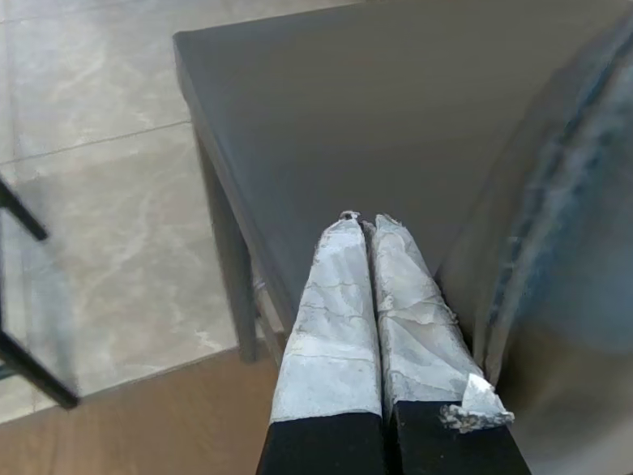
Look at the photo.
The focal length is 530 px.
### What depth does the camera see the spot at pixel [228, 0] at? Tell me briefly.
Approximately 64.8 inches.

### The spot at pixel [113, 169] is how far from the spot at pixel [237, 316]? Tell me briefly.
24.1 inches or so.

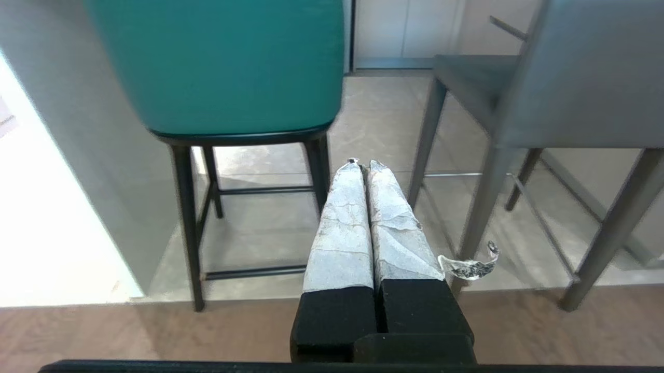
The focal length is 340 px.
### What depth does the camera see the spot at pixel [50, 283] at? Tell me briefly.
Approximately 39.5 inches.

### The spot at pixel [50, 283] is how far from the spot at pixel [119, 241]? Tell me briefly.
14.8 inches or so.

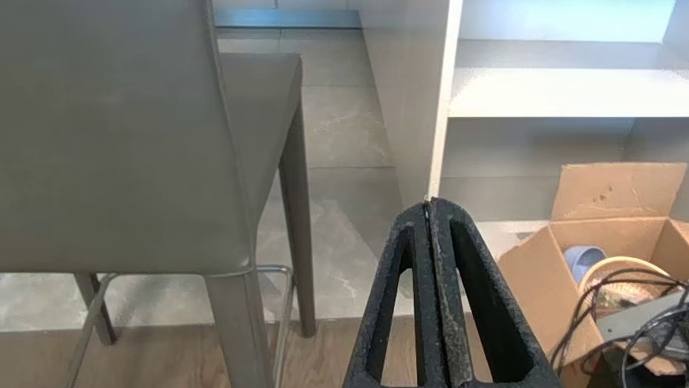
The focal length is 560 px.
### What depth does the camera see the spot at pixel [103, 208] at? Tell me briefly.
Approximately 17.4 inches.

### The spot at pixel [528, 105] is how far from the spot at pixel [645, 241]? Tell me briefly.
17.0 inches or so.

